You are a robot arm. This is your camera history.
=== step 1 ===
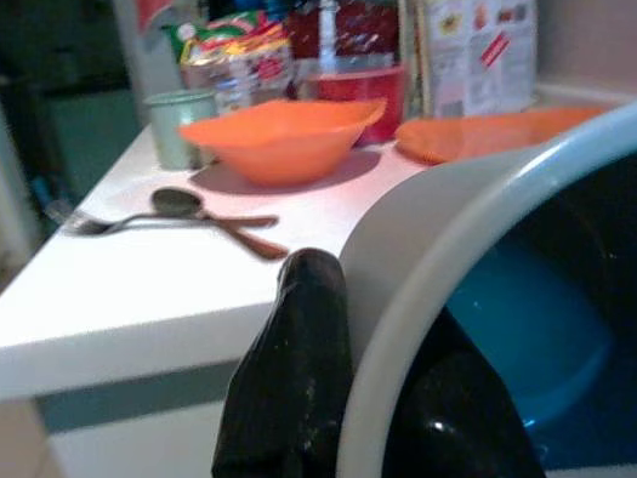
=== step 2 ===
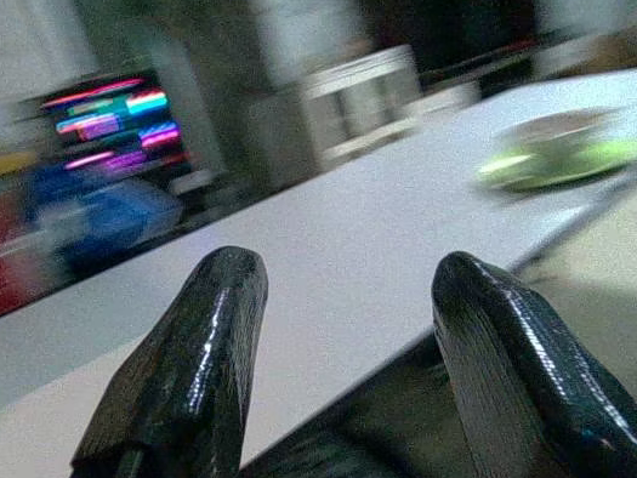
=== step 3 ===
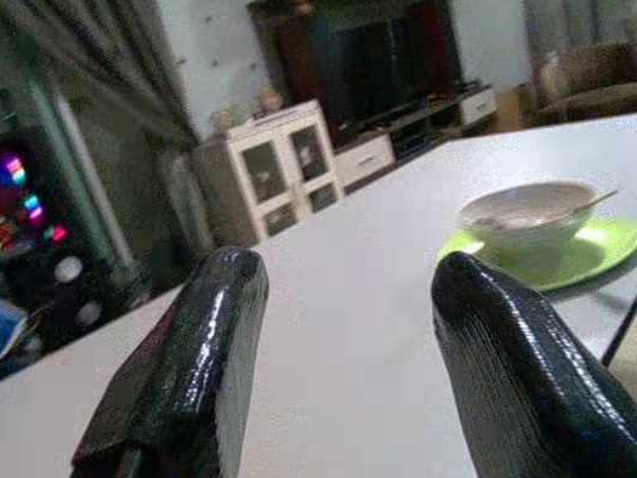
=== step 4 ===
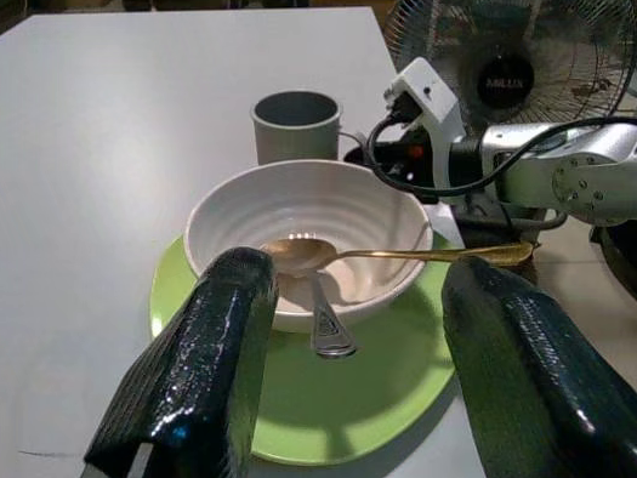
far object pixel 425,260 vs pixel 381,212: pixel 381,212
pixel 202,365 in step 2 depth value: 6.4cm
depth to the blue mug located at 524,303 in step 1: 13.0cm
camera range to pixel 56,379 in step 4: 28.3cm
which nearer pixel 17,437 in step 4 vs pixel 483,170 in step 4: pixel 17,437 in step 4
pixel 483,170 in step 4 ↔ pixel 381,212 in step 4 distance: 7.5cm
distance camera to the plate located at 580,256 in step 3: 49.6cm
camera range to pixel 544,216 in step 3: 55.4cm
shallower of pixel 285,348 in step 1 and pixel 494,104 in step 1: pixel 285,348 in step 1
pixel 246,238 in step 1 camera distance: 34.2cm
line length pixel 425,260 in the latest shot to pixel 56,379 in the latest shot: 22.1cm
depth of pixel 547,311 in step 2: 7.3cm
